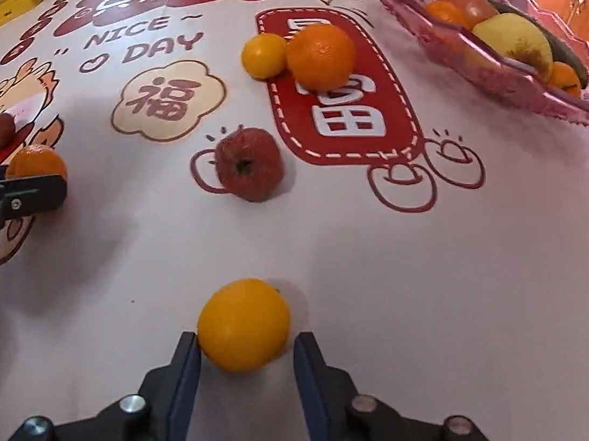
<question>Quick check: width of the apple at x=250, y=168, in mm? Roughly is fine. Leave out the unit.</question>
<answer>30</answer>
<question>what is distance between the pink plastic fruit bowl at x=486, y=68 and the apple at x=250, y=168
Report lengths in mm. Roughly is fine. Leave out the unit.</question>
<answer>150</answer>
